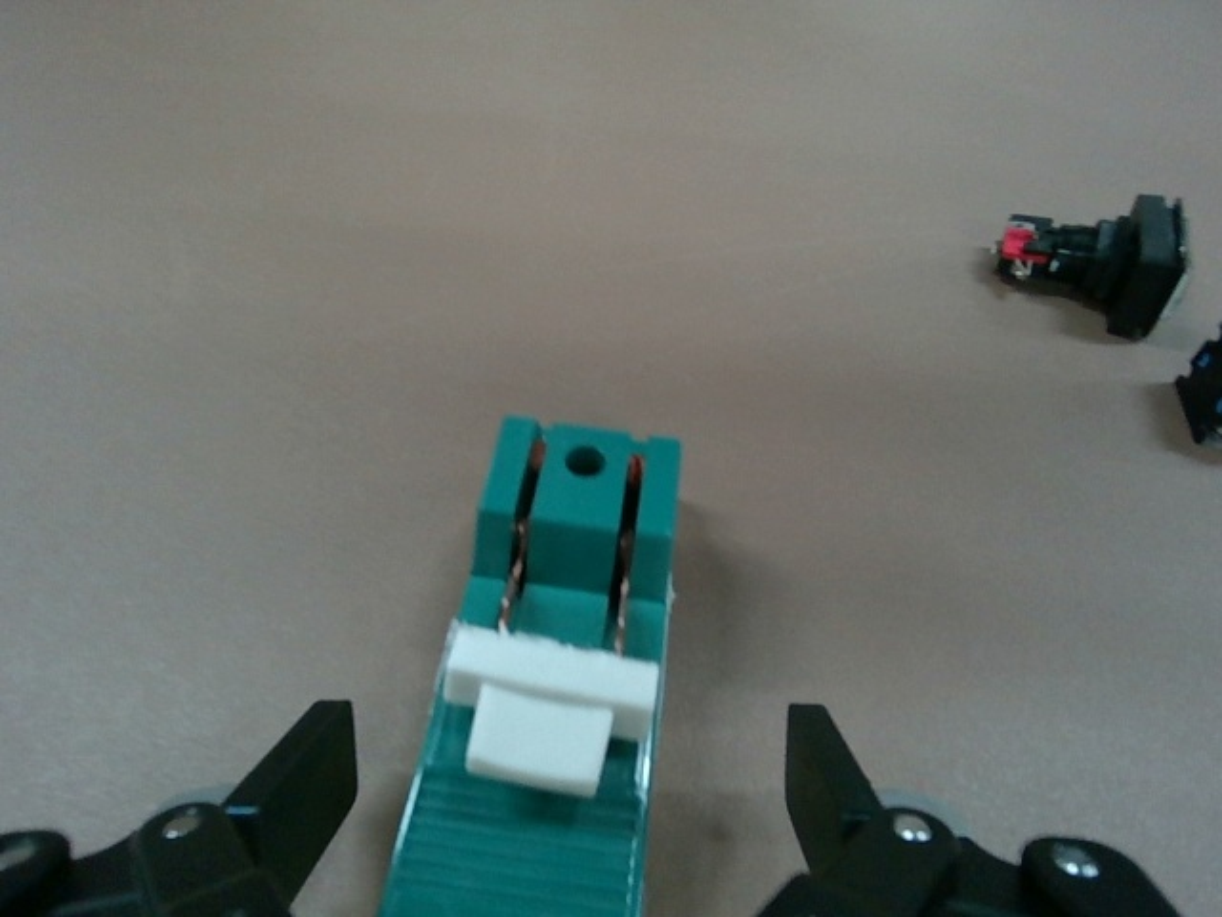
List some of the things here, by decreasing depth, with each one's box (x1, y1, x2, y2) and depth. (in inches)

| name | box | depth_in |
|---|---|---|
| black plastic part | [997, 195, 1190, 340] | 10.6 |
| teal plastic device | [380, 418, 682, 917] | 5.8 |

